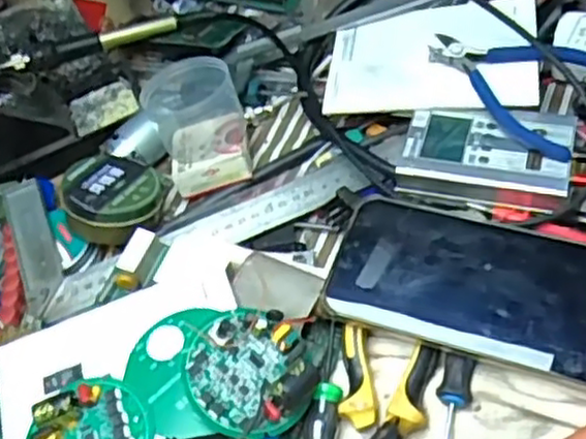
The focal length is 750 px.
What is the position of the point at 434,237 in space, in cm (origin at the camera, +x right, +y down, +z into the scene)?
(8.0, 1.0, 42.3)

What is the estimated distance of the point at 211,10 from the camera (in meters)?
0.612

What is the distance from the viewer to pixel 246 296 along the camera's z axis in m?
0.431

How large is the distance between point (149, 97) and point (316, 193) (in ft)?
0.509

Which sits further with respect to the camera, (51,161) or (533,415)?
(51,161)

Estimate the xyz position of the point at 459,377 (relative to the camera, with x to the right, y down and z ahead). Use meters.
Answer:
(0.088, 0.083, 0.392)

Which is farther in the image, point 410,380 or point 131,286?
point 131,286

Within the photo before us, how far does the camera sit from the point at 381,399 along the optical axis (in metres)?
0.420

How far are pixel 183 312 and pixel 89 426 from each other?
0.079 meters

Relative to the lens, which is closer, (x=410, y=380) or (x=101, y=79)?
(x=410, y=380)

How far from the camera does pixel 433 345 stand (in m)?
0.399

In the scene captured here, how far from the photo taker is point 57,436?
391mm

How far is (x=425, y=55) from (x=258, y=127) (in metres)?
0.136

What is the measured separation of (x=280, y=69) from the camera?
0.579 m

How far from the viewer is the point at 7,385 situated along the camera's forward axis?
1.385 ft

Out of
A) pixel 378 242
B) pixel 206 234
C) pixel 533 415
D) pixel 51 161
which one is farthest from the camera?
pixel 51 161

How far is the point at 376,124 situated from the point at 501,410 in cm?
22.5

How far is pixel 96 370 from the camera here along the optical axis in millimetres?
419

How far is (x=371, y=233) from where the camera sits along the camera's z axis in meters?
0.430

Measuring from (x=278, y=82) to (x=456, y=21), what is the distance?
0.452ft

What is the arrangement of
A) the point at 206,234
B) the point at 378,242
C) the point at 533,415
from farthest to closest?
the point at 206,234, the point at 378,242, the point at 533,415

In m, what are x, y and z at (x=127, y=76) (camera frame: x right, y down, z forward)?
(-0.137, -0.118, 0.627)

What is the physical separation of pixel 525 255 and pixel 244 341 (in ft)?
0.528
